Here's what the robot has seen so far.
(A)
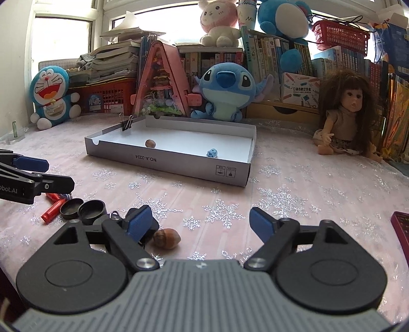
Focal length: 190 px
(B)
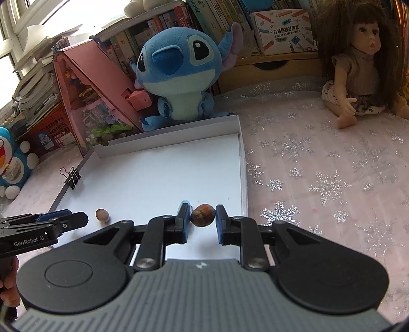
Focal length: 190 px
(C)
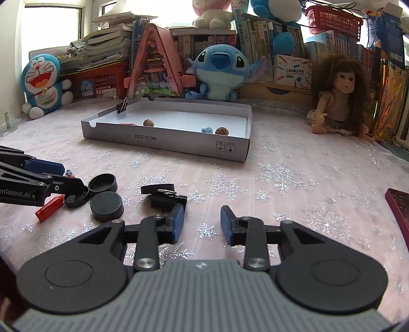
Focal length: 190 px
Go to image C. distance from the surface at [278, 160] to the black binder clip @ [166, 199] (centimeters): 18.2
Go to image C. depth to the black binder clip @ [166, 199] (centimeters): 16.3
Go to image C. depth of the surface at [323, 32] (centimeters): 42.6
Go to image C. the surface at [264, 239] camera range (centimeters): 7.2
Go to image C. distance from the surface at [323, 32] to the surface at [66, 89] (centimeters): 95.6
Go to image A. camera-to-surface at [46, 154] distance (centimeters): 31.5
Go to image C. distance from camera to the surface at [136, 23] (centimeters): 47.4
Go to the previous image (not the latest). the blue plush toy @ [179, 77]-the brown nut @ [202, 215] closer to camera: brown nut
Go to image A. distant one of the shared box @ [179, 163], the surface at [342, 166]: surface at [342, 166]
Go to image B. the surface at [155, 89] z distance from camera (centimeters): 28.4
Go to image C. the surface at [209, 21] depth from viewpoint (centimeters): 50.4
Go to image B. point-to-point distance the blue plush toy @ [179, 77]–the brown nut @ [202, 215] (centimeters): 20.7
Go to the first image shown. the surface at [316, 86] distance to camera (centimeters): 46.2
